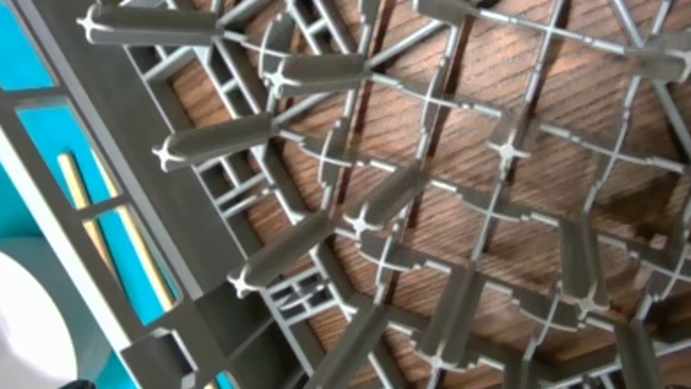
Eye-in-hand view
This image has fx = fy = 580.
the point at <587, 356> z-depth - 26.5 centimetres.
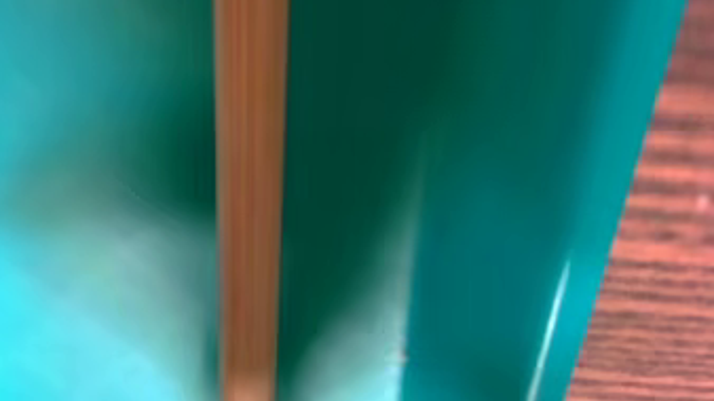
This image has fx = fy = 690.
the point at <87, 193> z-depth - 8.1 centimetres.
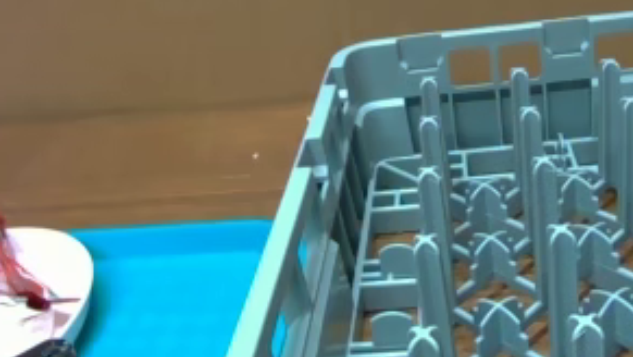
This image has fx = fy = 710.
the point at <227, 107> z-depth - 68.2 centimetres.
